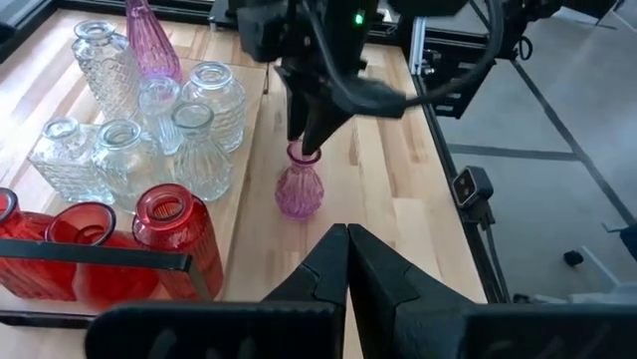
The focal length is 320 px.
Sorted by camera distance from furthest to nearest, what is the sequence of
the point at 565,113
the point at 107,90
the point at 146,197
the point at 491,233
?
the point at 565,113 > the point at 491,233 > the point at 107,90 > the point at 146,197

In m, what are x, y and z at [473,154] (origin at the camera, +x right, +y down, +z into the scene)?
(0.871, -0.161, 1.831)

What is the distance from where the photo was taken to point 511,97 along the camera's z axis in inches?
89.50

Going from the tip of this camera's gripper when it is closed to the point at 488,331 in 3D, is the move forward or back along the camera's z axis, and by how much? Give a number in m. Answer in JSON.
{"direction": "back", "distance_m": 0.074}

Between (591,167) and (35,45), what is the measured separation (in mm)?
2521

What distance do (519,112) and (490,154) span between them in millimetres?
578

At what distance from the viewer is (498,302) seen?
38.6cm

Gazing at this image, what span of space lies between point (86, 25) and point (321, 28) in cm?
24.7

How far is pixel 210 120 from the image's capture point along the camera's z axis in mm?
295

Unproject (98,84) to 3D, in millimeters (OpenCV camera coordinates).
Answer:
(-234, -103, 335)

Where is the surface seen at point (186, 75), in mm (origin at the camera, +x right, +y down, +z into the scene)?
(-206, -164, 493)

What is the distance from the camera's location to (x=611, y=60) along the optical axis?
2859 mm

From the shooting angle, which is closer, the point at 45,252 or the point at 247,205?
the point at 45,252

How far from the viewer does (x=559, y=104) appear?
7.561ft

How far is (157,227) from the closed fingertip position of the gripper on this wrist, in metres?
0.151

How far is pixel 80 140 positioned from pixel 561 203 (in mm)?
2044

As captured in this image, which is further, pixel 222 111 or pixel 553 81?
pixel 553 81

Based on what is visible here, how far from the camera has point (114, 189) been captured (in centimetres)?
29.0

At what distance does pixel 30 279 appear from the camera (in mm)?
256

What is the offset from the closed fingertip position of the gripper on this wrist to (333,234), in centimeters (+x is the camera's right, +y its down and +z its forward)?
(-0.6, -0.4, -1.6)

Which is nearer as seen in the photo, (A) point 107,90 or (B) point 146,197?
(B) point 146,197

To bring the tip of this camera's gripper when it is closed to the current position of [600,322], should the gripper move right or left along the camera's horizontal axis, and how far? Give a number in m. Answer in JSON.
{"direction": "right", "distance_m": 0.021}

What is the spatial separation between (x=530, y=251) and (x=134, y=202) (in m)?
1.650

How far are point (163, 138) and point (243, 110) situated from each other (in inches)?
3.84

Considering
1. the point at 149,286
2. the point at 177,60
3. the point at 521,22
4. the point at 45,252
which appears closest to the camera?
the point at 45,252

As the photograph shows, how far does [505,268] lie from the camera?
1388mm

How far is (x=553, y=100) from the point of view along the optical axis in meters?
2.321
